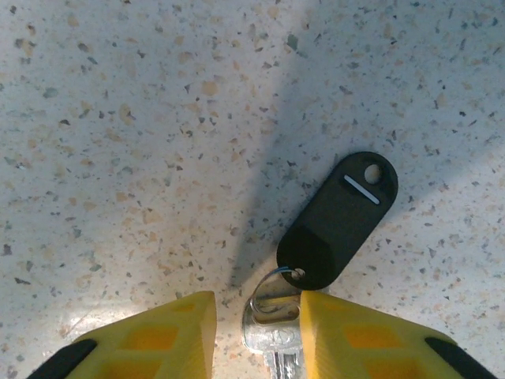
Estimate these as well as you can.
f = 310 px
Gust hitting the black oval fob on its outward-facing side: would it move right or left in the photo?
left
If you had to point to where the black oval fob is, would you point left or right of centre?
right
